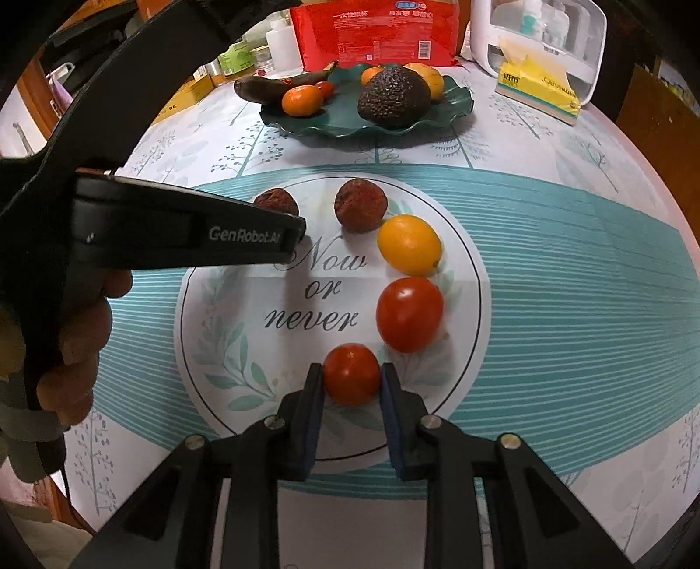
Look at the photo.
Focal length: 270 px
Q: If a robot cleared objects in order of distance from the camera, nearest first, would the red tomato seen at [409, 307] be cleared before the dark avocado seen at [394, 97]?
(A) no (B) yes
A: (B) yes
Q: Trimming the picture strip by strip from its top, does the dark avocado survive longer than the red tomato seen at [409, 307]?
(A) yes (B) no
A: (B) no
